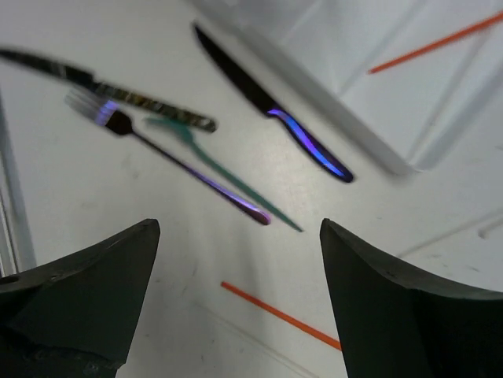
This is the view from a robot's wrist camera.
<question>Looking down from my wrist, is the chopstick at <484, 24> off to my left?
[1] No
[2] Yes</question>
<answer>[1]</answer>
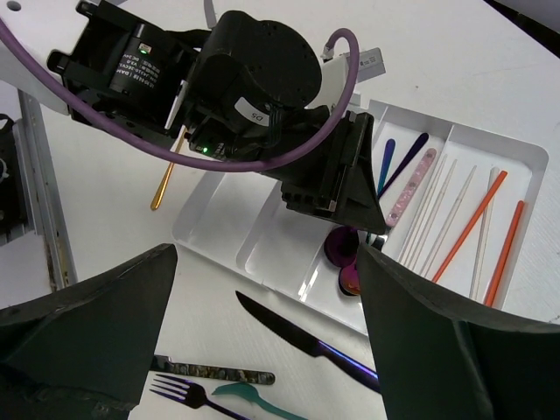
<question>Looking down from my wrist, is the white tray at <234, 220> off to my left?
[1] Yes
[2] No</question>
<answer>[1]</answer>
